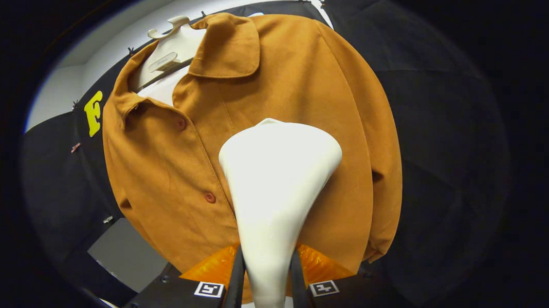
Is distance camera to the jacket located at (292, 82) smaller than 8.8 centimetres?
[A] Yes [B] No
[B]
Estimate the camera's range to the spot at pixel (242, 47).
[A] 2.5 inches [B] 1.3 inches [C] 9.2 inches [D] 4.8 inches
[D]
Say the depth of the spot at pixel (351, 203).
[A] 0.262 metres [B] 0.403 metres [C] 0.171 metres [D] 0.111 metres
[C]
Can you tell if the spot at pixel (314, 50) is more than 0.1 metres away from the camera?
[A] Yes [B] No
[A]
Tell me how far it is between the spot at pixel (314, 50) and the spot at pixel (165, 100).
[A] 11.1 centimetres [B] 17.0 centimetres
[B]
